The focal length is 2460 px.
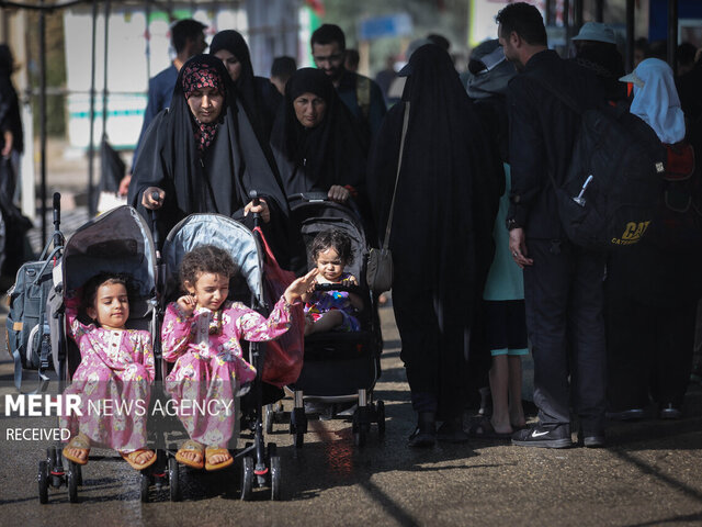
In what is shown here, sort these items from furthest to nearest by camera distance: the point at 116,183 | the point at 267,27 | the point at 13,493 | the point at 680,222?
the point at 267,27, the point at 116,183, the point at 680,222, the point at 13,493

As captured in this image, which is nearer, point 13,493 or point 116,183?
point 13,493

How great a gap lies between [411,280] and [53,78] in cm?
5548

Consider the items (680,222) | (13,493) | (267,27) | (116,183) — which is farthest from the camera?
(267,27)

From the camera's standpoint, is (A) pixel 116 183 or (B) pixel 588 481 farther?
(A) pixel 116 183

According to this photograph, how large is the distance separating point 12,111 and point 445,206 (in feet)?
44.2

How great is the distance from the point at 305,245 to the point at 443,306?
126 centimetres

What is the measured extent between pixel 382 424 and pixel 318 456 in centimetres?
71

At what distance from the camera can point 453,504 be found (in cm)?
966

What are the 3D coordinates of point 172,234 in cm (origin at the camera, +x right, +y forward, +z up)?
(-76, 1052, 12)

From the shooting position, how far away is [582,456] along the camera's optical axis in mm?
11130

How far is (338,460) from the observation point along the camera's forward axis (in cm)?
1113

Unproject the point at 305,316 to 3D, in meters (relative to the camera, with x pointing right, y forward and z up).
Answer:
(-0.22, 11.74, -0.25)

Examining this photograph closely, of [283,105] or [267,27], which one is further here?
[267,27]

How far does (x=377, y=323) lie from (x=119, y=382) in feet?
9.73

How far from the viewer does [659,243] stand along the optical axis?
12.6m

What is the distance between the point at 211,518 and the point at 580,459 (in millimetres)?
2247

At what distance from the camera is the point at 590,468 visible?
10.7 meters

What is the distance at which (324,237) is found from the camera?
39.4ft

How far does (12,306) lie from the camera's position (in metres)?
11.1

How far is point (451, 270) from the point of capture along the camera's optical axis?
1163cm

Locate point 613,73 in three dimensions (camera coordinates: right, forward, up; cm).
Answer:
(137, 1280, 99)

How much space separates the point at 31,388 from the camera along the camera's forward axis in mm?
14498
